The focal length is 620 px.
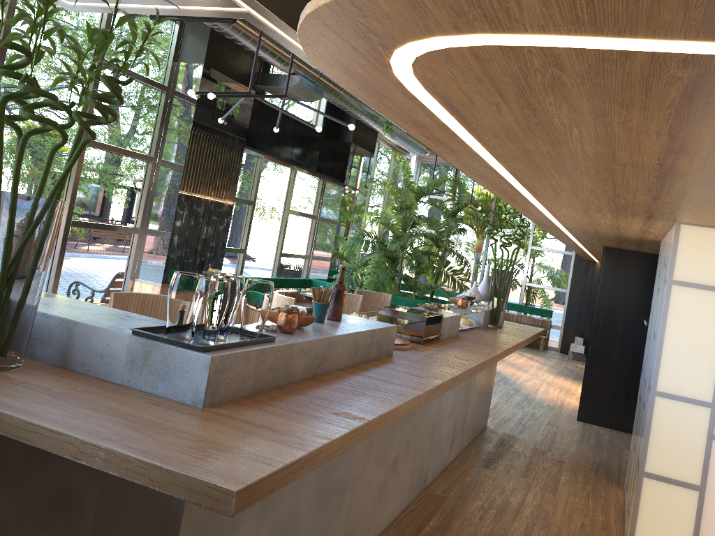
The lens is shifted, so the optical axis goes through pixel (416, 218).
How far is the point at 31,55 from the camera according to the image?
1.83 meters

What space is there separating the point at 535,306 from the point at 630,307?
6640 millimetres

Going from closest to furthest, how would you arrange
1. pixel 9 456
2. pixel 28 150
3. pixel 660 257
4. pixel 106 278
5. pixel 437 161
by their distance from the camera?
pixel 9 456 < pixel 660 257 < pixel 28 150 < pixel 106 278 < pixel 437 161

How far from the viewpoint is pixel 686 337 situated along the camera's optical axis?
3572 millimetres

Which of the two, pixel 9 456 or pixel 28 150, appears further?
pixel 28 150

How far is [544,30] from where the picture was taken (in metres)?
1.11

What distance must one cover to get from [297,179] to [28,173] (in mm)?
4689

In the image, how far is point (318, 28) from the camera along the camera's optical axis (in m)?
1.31

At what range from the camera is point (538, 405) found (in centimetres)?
758

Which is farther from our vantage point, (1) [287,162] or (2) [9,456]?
(1) [287,162]

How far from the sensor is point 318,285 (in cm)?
1050

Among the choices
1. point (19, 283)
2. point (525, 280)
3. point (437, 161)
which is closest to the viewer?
point (19, 283)

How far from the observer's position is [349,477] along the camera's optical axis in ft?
9.60

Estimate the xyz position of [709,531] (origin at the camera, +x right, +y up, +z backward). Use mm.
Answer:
(1626, -1734, -3433)

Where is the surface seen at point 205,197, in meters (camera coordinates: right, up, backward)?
(-2.49, 0.24, -7.31)

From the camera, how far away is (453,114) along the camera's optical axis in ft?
6.19

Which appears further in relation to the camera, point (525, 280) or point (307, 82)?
point (525, 280)

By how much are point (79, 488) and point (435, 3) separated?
180 cm

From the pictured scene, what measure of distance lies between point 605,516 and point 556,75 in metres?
3.94

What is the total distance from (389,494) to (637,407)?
2272 mm

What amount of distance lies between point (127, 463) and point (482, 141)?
4.82ft

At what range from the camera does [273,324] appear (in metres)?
2.45

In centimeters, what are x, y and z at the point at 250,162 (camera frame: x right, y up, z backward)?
(-236, 80, -879)
